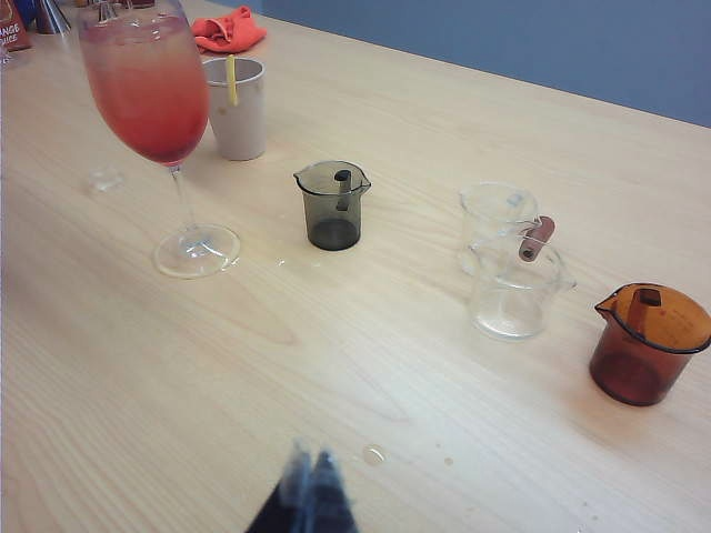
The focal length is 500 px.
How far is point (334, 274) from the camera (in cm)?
43.3
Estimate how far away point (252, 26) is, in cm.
86.3
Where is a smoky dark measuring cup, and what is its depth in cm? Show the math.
Location: (331, 185)
Opposite edges: (328, 161), (347, 247)
Span in the image = √((347 - 328)² + (247 - 161)²) = 88 px
Real span ≈ 8.0 cm
Distance = focal length × real span / span in the image = 500 × 8.0 / 88 = 45.5 cm
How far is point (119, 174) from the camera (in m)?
0.556
